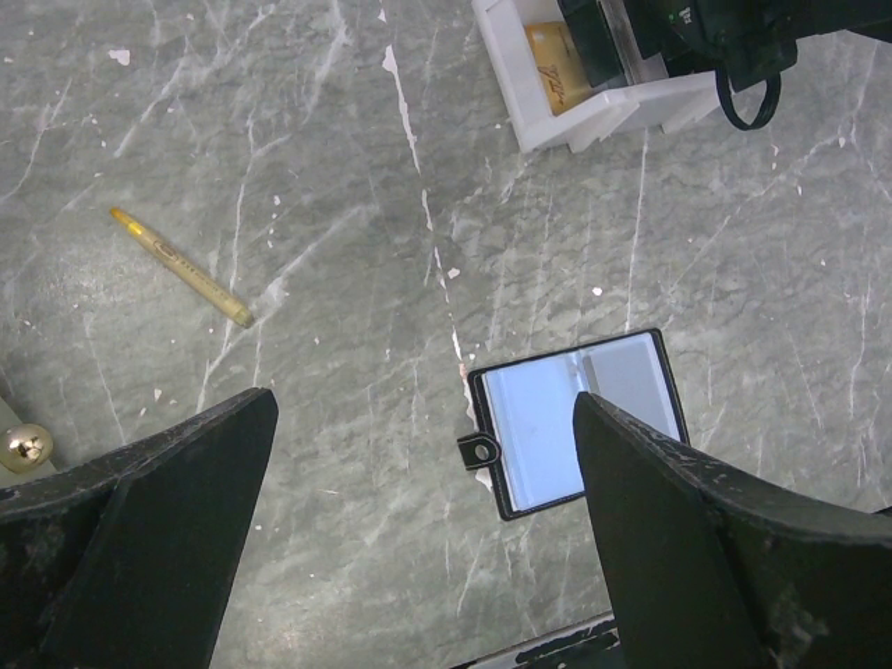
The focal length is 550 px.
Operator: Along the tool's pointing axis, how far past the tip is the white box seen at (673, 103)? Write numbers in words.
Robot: thirty-one centimetres
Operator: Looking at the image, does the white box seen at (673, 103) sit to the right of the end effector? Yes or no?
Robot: yes
